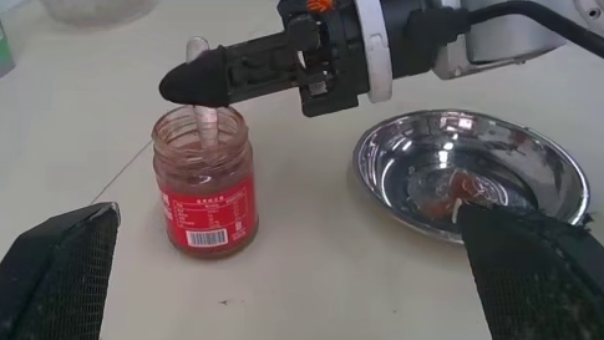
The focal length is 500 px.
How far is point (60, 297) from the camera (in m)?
0.07
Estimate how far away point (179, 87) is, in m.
0.25
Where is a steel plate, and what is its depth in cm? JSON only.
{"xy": [415, 165], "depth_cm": 34.6}
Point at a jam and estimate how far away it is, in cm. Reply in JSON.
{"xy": [206, 198], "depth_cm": 26.7}
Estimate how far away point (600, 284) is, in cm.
6.2
